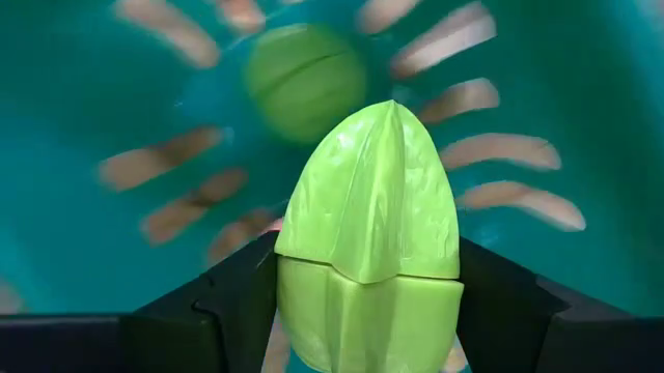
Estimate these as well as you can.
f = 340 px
(1) Depth of the spot at pixel (x=369, y=259) from the viewer?
[1] 4.2 cm
[2] 1.2 cm
[3] 7.9 cm
[4] 2.2 cm
Solution: [3] 7.9 cm
(2) Camera-to-spot at pixel (x=265, y=285) range?
[1] 4.0 cm
[2] 1.9 cm
[3] 8.3 cm
Solution: [3] 8.3 cm
(3) Is the camera more than 5 cm away from the spot at pixel (x=480, y=285)?
[1] Yes
[2] No
Solution: [1] Yes
